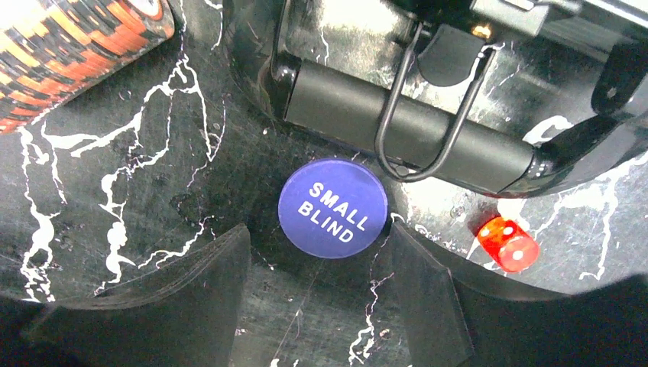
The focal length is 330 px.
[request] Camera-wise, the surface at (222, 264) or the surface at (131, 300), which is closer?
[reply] the surface at (131, 300)
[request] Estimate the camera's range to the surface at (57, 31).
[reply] 8.8 centimeters
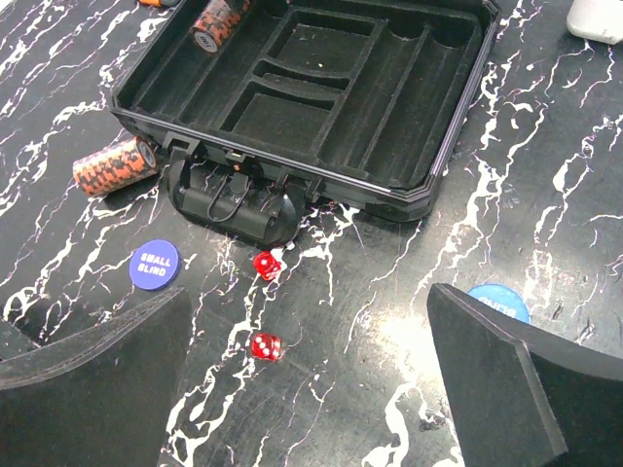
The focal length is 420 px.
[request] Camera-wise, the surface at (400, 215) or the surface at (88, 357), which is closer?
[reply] the surface at (88, 357)
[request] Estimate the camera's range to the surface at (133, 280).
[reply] 37.8 centimeters
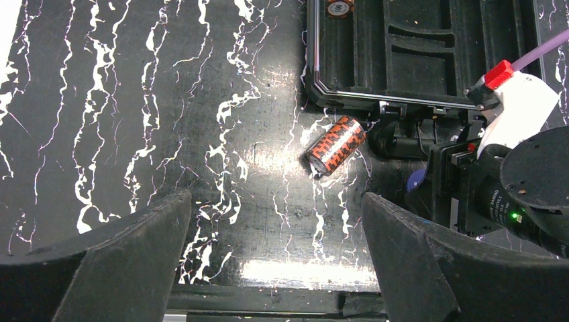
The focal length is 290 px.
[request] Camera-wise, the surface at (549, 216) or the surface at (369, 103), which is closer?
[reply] the surface at (549, 216)
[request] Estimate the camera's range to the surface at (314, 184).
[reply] 36.4 centimeters
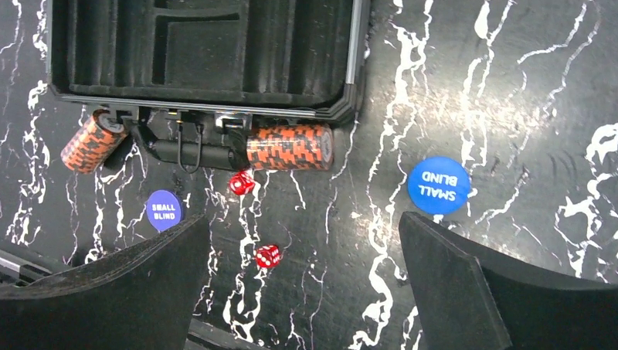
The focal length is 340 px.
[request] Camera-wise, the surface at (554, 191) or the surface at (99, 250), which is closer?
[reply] the surface at (554, 191)
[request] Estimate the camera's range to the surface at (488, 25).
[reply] 25.9 centimeters
